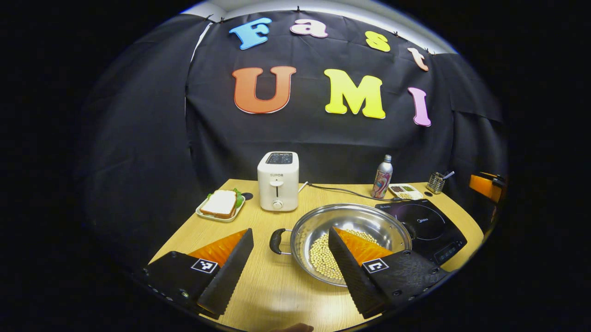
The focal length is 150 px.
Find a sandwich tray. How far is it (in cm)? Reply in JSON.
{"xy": [200, 213], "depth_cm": 37.2}
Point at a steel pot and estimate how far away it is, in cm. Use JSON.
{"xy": [358, 217], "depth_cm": 34.1}
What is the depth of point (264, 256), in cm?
27.2
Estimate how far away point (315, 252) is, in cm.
27.3
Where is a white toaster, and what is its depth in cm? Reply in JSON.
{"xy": [278, 169], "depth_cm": 39.6}
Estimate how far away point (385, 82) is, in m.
0.581
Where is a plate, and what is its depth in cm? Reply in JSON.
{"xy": [403, 190], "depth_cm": 50.9}
